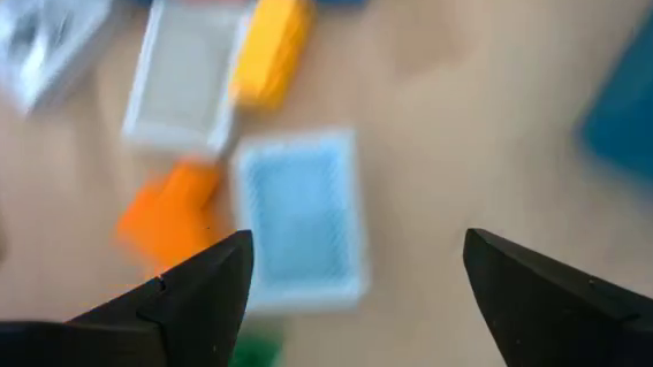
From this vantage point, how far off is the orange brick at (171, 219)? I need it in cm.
20 cm.
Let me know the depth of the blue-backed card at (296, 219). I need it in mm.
206 mm.
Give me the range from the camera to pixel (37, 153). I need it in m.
0.26 m.
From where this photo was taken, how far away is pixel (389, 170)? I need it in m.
0.22 m.
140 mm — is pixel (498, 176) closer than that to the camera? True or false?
False.
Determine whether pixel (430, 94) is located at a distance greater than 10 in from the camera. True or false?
False.
